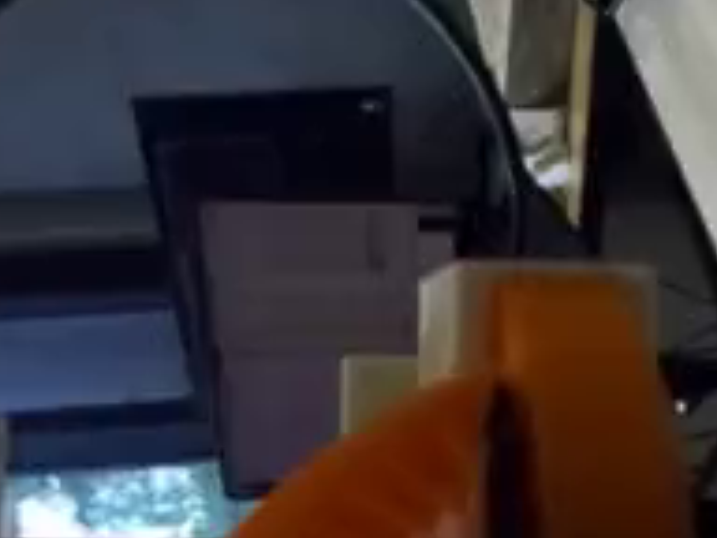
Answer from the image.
Question: which is nearer, the surface at column 285, row 293 or the surface at column 647, row 46
Tell me briefly.
Answer: I'd say the surface at column 647, row 46.

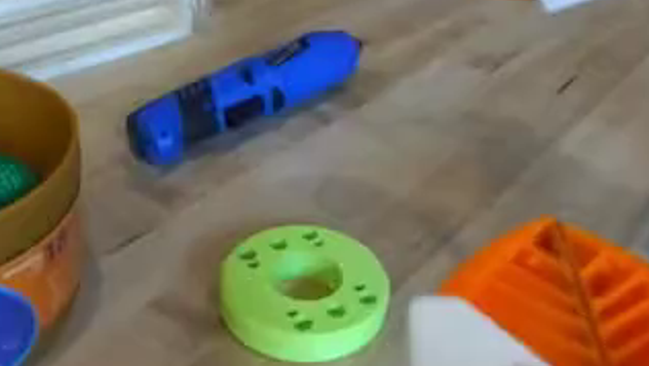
Question: which is nearer, the surface at column 118, row 354 or the surface at column 270, row 19
Tell me briefly.
Answer: I'd say the surface at column 118, row 354.

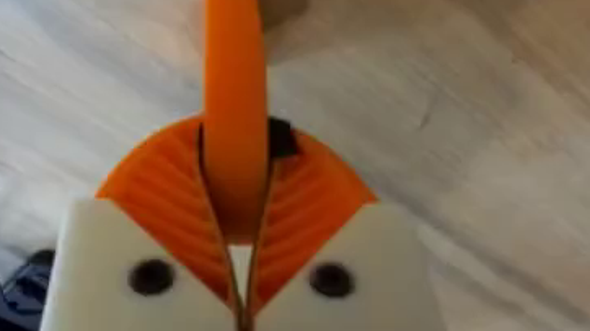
Question: which is nearer, the surface at column 396, row 54 or the surface at column 442, row 225
Tell me briefly.
Answer: I'd say the surface at column 396, row 54.

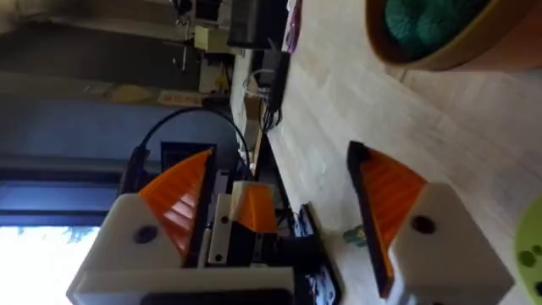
Question: which is nearer, the surface at column 473, row 103 or the surface at column 82, row 95
Tell me briefly.
Answer: I'd say the surface at column 473, row 103.

